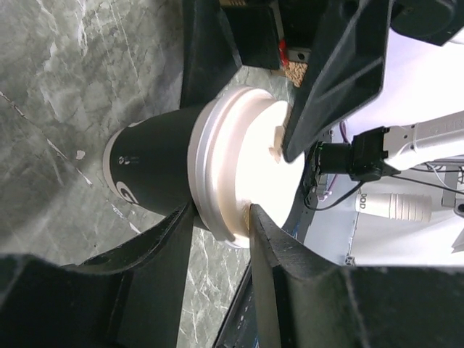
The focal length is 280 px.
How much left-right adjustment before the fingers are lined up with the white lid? 0.010m right, roughly.
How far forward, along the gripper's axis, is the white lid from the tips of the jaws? Roughly 0.006m.
